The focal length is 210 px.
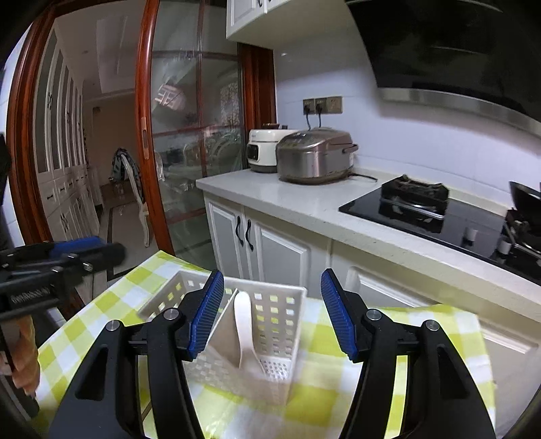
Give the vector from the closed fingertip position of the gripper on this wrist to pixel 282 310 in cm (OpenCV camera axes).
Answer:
(0.9, 5.4, 7.4)

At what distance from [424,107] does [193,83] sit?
47.05 inches

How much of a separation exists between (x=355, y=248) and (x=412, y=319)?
211 mm

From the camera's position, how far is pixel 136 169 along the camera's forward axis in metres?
1.803

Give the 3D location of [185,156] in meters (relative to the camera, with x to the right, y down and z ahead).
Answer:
(-0.497, -0.382, 1.079)

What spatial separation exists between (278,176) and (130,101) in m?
5.121

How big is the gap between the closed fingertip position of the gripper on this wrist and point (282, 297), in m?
0.079

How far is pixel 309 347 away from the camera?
0.271m

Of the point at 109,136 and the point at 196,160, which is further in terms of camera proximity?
the point at 109,136

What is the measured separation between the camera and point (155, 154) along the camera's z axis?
3.107 feet

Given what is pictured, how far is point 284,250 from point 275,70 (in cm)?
118.3

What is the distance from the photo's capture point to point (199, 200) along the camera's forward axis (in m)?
1.236

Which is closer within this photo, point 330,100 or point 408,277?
point 408,277

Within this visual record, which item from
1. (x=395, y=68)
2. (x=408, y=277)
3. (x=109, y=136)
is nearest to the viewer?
(x=408, y=277)

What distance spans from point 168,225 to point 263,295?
1091mm

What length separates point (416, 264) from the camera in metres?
0.319

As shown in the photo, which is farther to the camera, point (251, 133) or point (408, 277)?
point (251, 133)

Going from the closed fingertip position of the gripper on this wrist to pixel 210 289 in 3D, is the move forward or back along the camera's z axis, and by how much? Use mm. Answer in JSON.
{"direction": "back", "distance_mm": 28}

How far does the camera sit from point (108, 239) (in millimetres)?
2253

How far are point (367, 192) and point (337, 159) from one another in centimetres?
18.2

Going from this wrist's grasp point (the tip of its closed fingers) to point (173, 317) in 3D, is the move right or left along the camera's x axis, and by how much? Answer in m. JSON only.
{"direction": "left", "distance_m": 0.042}

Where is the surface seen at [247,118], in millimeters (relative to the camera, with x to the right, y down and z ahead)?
(-160, -691, 1239)

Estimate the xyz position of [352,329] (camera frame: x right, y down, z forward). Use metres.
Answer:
(0.033, 0.043, 0.073)

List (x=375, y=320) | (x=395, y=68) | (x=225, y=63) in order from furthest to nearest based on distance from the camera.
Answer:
(x=225, y=63) → (x=395, y=68) → (x=375, y=320)

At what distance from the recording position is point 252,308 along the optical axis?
8.43 inches

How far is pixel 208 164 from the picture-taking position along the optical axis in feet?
3.971

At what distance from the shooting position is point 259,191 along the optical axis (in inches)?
28.29
